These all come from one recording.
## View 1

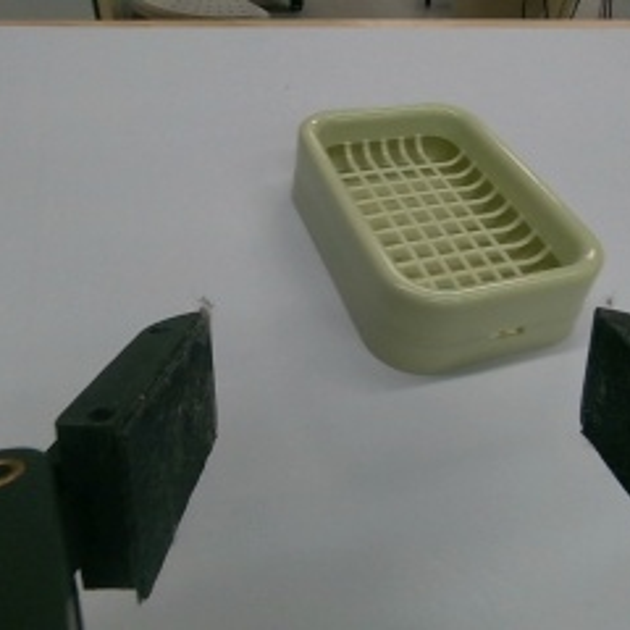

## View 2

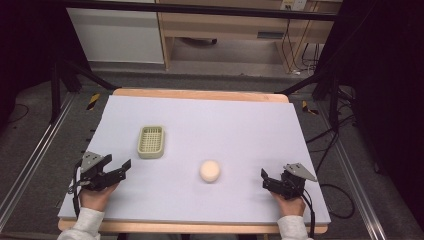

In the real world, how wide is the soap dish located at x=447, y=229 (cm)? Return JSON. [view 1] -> {"estimate_cm": 9.0}
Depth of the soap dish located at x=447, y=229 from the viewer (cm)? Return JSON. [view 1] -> {"estimate_cm": 22.8}
